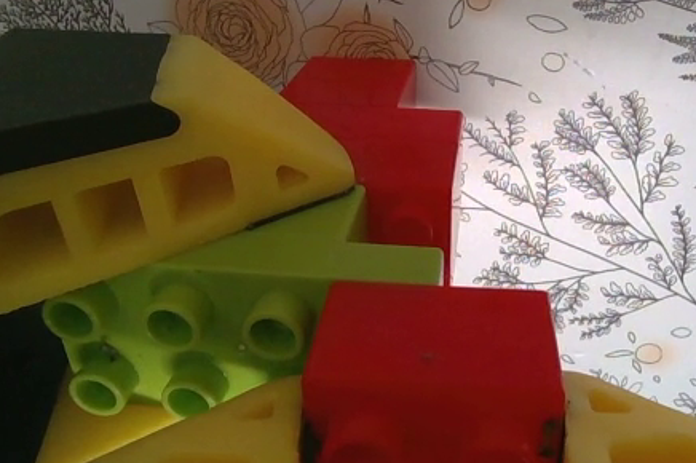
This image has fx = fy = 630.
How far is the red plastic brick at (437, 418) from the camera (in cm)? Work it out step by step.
Actual size ≈ 3.1 cm
Edges: (305, 418), (562, 418)
Size in the image = 562 - 305 = 257 px
Depth = focal length × actual size / size in the image = 630 × 3.1 / 257 = 7.6 cm
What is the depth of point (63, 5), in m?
0.193
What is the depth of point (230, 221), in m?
0.099
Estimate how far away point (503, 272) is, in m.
0.211
